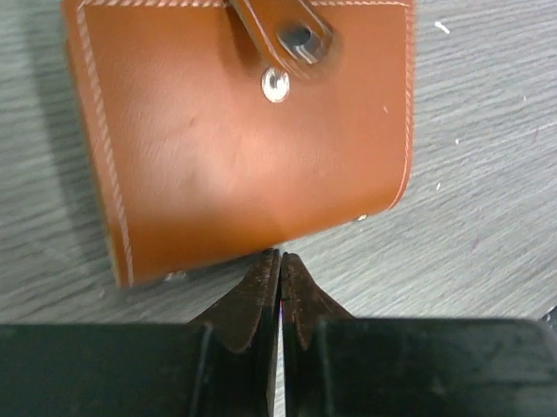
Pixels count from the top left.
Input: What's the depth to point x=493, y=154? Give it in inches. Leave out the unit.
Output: 8.2
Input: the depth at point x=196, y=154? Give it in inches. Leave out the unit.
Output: 4.5
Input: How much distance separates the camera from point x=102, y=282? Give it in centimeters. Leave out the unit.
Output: 12.5
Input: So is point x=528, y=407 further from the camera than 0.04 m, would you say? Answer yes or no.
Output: no
